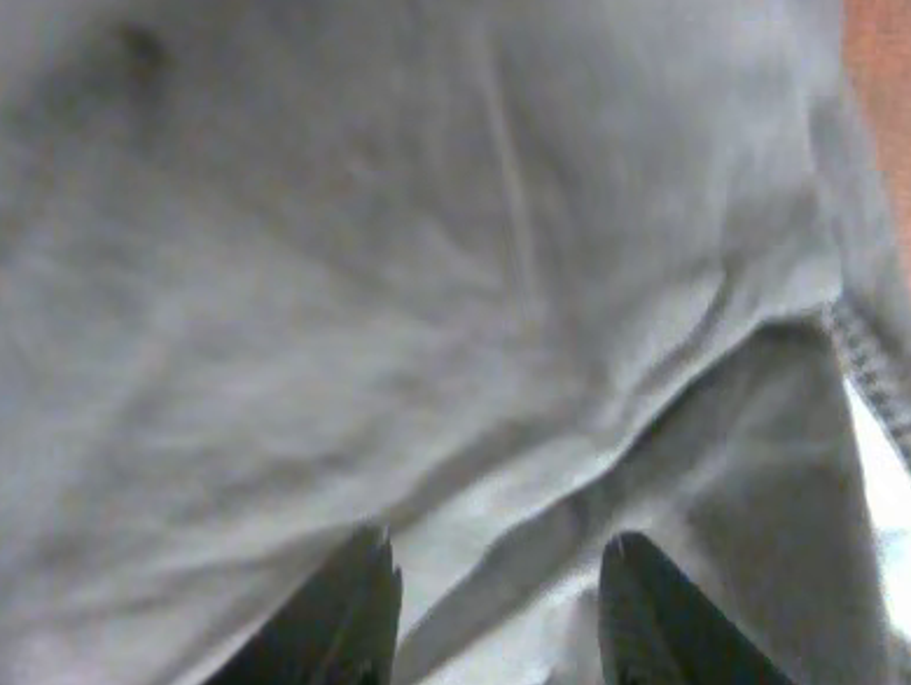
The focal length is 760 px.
**My fingers vs the grey cloth at (318, 190): how far apart, left to right in millimetres? A rough figure will do. Reply in plain English.**
For the grey cloth at (318, 190): 39 mm left.

**In gripper-forward terms, how far away is the grey cloth at (318, 190) from the tips in millimetres? A rough figure will do. Reply in plain English.**
Roughly 87 mm ahead of the tips.

